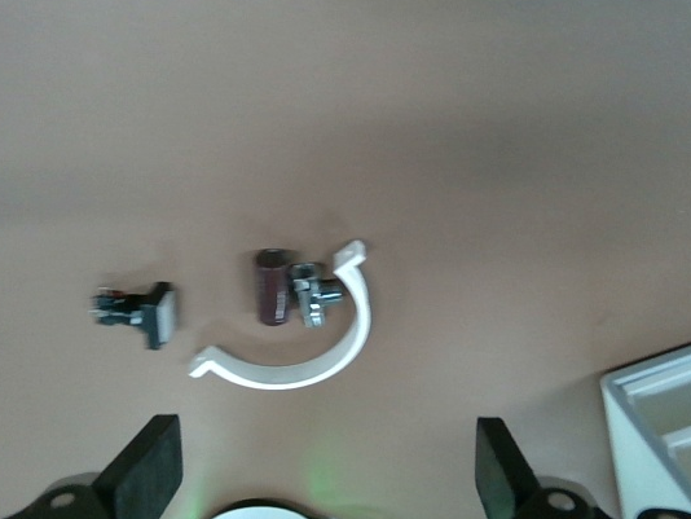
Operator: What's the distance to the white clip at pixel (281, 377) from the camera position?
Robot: about 48.4cm
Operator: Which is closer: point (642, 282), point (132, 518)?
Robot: point (132, 518)
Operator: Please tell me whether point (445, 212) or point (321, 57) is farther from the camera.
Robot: point (445, 212)
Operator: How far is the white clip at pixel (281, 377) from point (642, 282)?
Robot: about 36.1cm
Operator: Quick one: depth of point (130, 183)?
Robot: about 38.1cm
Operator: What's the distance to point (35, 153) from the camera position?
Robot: about 36.4cm
